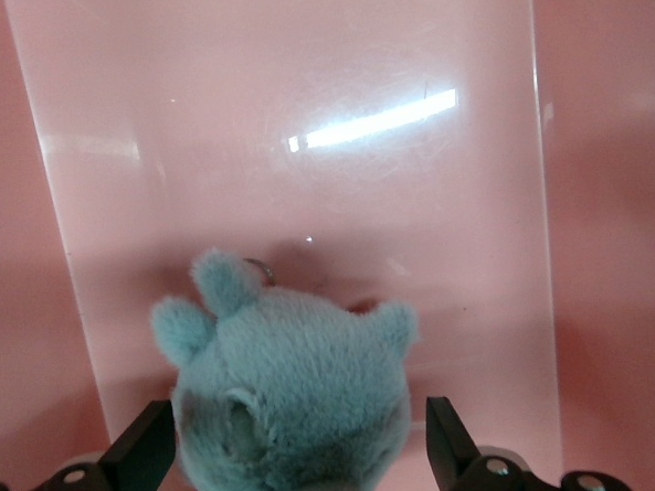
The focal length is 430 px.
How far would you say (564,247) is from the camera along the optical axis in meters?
0.18

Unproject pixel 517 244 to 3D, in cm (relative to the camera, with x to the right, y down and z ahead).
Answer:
(8.5, 0.0, 19.0)

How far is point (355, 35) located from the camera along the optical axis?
7.04 inches

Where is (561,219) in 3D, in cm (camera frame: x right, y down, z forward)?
(9.7, -1.1, 17.7)

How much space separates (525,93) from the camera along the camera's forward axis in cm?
18.1

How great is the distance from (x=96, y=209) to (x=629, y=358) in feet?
0.73

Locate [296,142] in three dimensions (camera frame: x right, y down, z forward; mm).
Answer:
(-13, -44, 185)

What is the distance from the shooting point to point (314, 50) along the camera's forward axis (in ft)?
0.59

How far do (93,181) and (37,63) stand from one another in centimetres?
5.4

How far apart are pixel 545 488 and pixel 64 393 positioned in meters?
0.19

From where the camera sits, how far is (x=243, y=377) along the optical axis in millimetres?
138

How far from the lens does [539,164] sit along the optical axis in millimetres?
185

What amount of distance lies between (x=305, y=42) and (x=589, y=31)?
10.5 centimetres

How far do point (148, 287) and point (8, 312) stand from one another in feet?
0.17

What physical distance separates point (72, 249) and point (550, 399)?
23.3 cm

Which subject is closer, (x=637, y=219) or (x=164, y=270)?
(x=637, y=219)

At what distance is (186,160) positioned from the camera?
7.35 inches

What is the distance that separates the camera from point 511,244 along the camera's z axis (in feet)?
0.62

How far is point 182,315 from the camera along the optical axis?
0.16m

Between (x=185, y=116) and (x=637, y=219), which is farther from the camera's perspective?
(x=185, y=116)

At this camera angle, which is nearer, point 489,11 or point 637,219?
point 637,219
